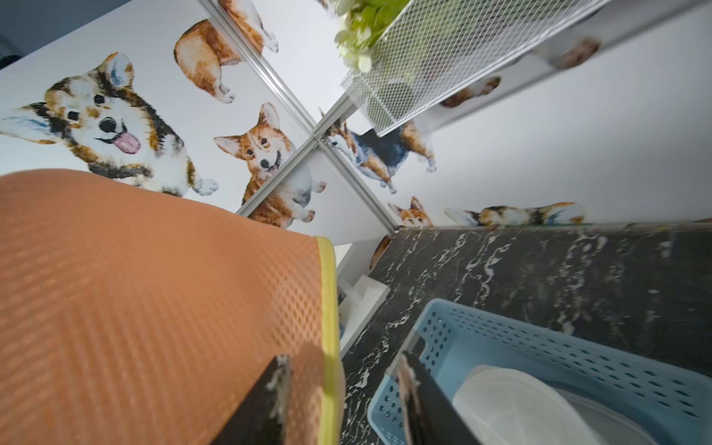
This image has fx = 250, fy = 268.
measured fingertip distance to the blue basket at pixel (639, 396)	35.8 cm
